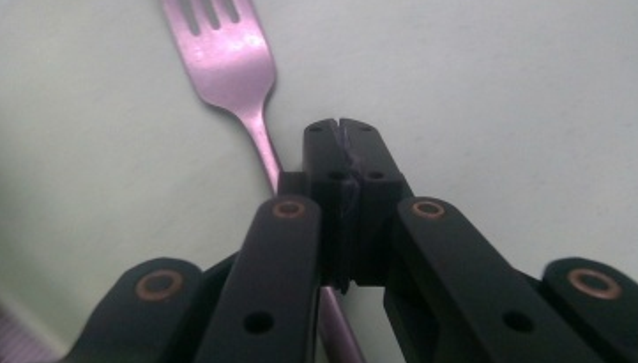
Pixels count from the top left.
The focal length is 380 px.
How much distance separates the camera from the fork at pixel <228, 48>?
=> 112 mm.
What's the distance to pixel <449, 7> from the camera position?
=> 123 mm.
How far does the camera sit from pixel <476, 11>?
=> 124 mm.
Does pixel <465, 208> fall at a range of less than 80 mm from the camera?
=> No.
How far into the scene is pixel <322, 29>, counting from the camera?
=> 117 mm.
